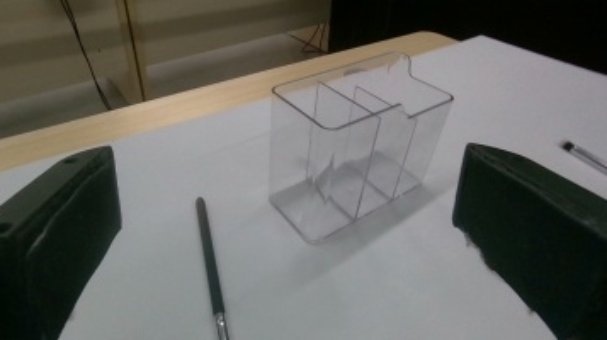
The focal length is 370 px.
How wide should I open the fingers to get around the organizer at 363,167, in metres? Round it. around 0.13 m
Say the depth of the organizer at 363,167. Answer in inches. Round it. around 10 in
